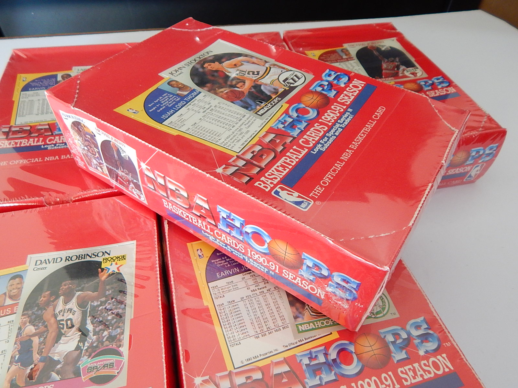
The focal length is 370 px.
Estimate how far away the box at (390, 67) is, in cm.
41.4
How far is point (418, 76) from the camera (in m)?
0.382
